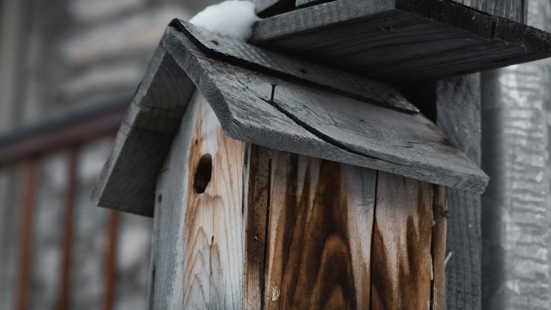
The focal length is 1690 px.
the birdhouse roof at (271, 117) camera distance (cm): 99.3
